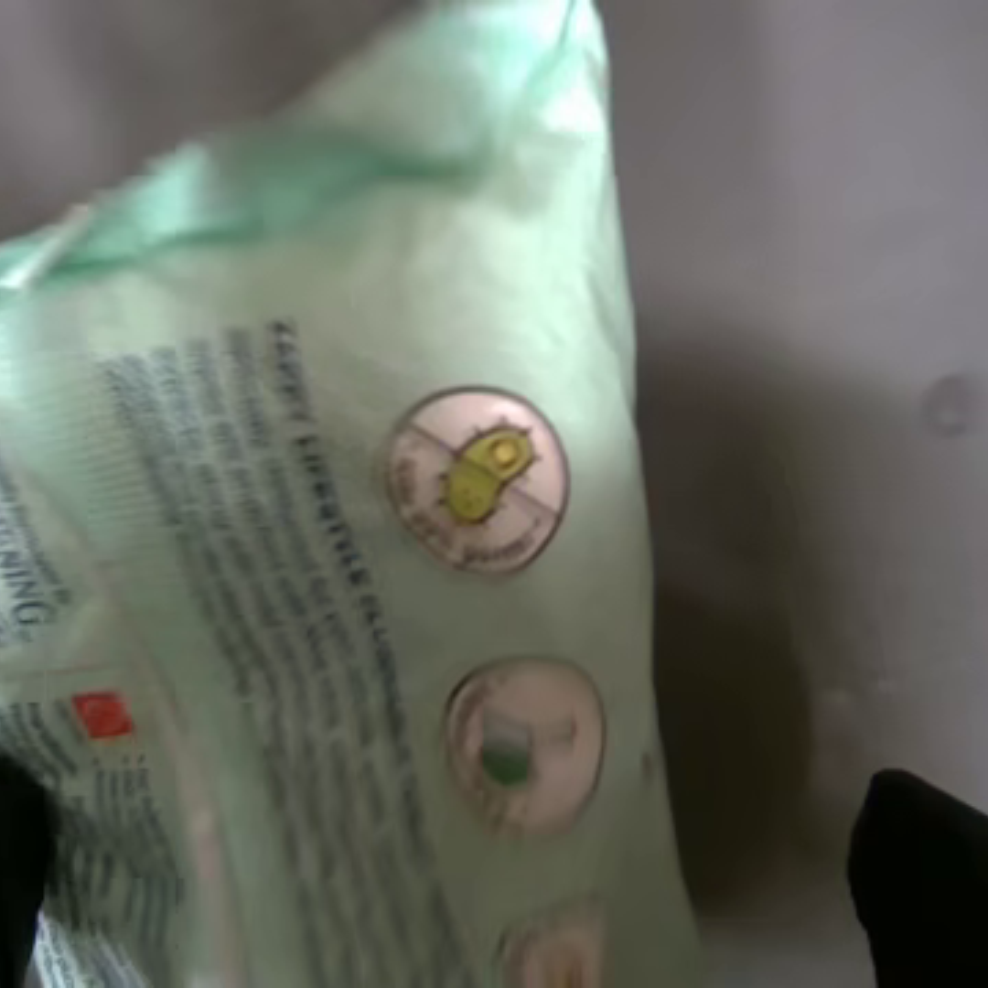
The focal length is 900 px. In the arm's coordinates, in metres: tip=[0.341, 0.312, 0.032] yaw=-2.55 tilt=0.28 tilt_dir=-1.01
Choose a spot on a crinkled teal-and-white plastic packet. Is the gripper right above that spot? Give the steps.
Crinkled teal-and-white plastic packet: pixel (229, 437)
Spot straight below the gripper: (432, 811)
Error right in the image ≈ -0.017 m
Error up in the image ≈ 0.041 m
Image right, in the arm's axes = (cos(yaw), sin(yaw)) = (cos(-2.55), sin(-2.55)) = (-0.830, -0.558)
Image up, in the arm's axes = (-sin(yaw), cos(yaw)) = (0.558, -0.830)
Move = error right × image right + error up × image up = -0.017 × (-0.830, -0.558) + 0.041 × (0.558, -0.830) = (0.037, -0.025) m
Target = tip + move = (0.341, 0.312) + (0.037, -0.025) = (0.378, 0.287) m
Distance to move = √(0.037² + (-0.025)²) = 0.045 m
Lined up (within 0.02 m)? 0.045 ≥ 0.02, so no
